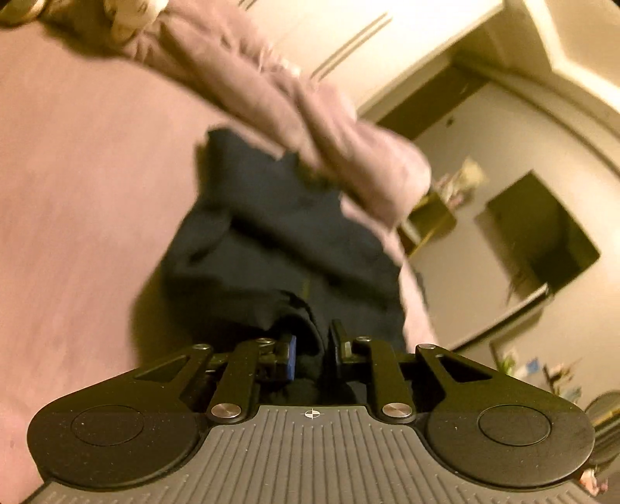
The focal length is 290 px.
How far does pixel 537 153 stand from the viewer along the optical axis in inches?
71.24

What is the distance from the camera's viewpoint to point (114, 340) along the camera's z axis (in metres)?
0.214

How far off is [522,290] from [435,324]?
29.04 inches

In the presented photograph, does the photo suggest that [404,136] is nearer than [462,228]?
No

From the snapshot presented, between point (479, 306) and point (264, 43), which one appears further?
point (479, 306)

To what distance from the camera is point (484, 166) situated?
2234 mm

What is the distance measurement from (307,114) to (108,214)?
1.929ft

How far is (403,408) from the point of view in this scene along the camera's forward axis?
0.061 m

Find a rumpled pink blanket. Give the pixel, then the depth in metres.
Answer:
(295,105), 0.697 metres

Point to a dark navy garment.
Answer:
[279, 233]

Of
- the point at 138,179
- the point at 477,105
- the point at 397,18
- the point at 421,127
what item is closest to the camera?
the point at 138,179

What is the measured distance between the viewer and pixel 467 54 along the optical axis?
8.955 feet

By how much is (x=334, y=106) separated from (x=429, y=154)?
7.254ft

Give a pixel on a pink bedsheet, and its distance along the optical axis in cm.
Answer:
(85, 186), 26.4 cm

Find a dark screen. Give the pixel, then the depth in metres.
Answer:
(543, 237), 1.553 metres

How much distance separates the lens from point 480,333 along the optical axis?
1.503 metres

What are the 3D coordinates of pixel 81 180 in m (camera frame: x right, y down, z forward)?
(-0.280, -0.091, 0.263)

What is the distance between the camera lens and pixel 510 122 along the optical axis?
2.112 m

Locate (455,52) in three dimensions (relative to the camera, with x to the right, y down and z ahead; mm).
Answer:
(1978, -2796, 2889)

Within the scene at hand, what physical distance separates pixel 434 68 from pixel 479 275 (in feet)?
9.790

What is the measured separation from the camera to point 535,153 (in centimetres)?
182.4
